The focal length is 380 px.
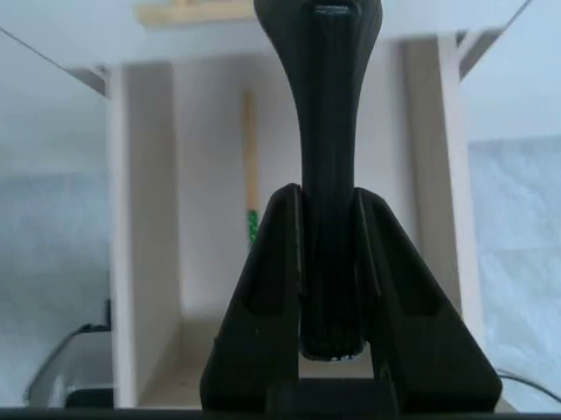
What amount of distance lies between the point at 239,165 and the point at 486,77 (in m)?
0.33

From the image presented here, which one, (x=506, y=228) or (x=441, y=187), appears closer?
(x=441, y=187)

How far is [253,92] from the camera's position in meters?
0.55

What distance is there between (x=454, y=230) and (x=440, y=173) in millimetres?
68

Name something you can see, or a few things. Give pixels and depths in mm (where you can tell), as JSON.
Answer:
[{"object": "black handle", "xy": [324, 139]}, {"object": "chopstick", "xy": [250, 163], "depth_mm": 547}, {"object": "drawer", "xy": [143, 233], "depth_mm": 438}]

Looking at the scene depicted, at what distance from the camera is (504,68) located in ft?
1.30

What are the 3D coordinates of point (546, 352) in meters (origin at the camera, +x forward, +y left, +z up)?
(0.794, -0.578, -0.311)

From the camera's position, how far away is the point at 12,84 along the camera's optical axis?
0.37 metres

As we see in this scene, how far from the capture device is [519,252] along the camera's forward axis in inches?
31.47

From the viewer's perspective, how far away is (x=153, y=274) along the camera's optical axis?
45.3 cm

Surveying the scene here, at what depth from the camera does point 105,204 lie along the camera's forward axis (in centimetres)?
93.8

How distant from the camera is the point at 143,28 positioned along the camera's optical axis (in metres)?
0.28

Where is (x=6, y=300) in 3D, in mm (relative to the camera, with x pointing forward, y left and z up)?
(956, 665, -221)

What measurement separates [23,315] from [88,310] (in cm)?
16.5

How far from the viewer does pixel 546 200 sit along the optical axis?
0.80 metres

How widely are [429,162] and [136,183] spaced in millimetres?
338

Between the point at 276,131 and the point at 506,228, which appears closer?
the point at 276,131

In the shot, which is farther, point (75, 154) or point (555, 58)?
point (75, 154)
